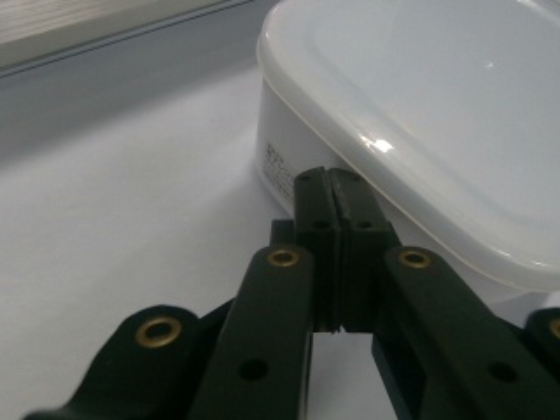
The spot at column 67, row 228 appears at a camera distance of 5.3 inches.
The scene depth at the spot at column 247, row 168 is 6.3 inches.
The camera is separated from the spot at column 46, row 72 by 6.7 inches.
The spot at column 490, row 371 appears at a camera distance of 2.0 inches.
The scene depth at the spot at column 163, row 174 is 6.0 inches.
In camera coordinates, the spot at column 18, row 63 has a depth of 6.4 inches.
The camera sees the spot at column 114, row 111 at a depth of 6.5 inches.
